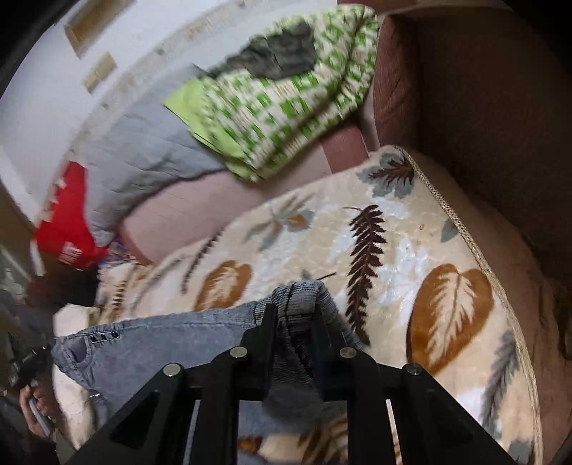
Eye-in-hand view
The spot at pixel (351, 294) sits 28.0 cm from the camera.
Relative to the camera, the spot at pixel (456, 279) sits at a depth of 21.1 cm.
The spot at pixel (434, 256) lies at roughly 25.0 cm from the camera.
